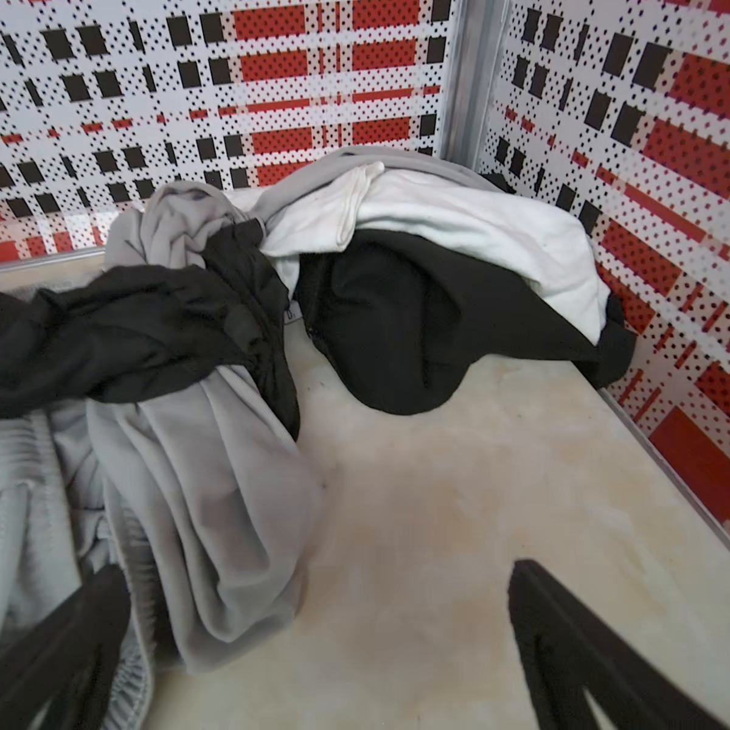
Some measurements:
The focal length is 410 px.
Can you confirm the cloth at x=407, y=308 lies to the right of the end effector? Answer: yes
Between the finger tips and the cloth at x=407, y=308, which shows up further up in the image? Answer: the cloth at x=407, y=308
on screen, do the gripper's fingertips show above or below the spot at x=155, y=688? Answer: above
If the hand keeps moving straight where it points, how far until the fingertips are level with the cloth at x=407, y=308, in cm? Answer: roughly 21.3 cm
